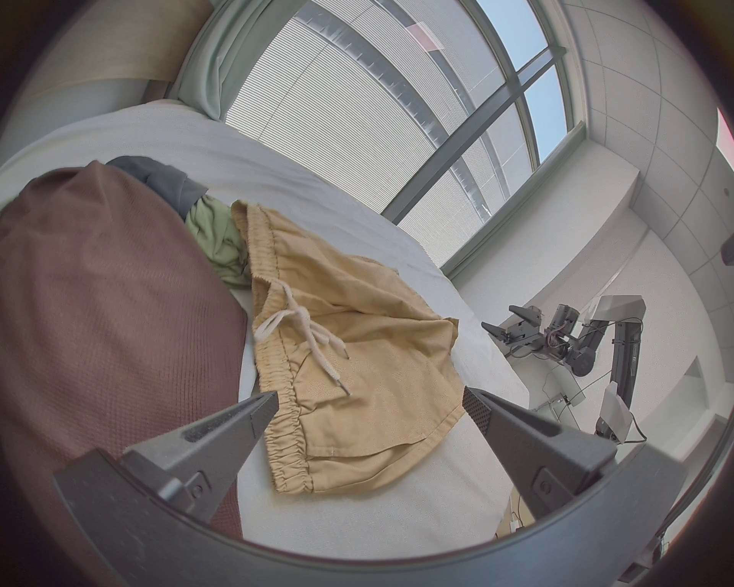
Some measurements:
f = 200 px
Operator: Estimate the camera's range to the surface at <369, 365>.
Robot: Approximately 25.8 cm.
Operator: Next, the distance between the surface at <369, 365> and the surface at <375, 178>.
Robot: Approximately 139.5 cm.
Operator: Find how much deeper the surface at <439, 134> is than the surface at <354, 231> in this image.
Robot: Approximately 54.1 cm.
Operator: distance from the surface at <381, 345> to the surface at <416, 120>?
Robot: Approximately 149.0 cm.
Operator: distance from camera to the surface at <492, 198>?
Robot: Approximately 168.0 cm.
Operator: What's the range from the camera to the surface at <381, 345>?
Robot: Approximately 29.1 cm.
